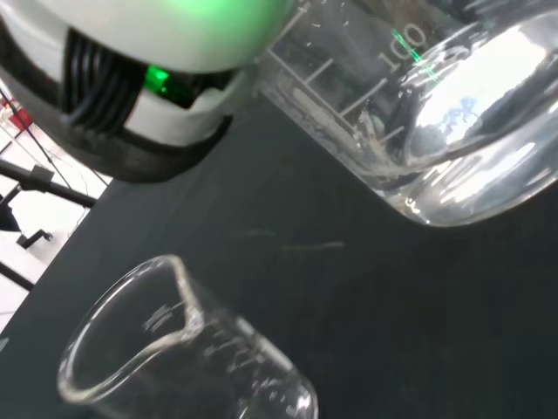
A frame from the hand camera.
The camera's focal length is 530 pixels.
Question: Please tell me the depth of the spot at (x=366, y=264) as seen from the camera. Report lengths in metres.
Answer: 0.310 metres

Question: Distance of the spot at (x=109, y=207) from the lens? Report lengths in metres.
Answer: 0.725 metres

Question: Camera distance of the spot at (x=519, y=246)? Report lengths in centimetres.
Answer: 25.3 centimetres

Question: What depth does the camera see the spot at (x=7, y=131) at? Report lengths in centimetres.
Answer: 272.3 centimetres

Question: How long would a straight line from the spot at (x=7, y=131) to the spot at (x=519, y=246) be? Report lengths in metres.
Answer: 2.920 metres

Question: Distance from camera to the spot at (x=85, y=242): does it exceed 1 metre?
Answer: No

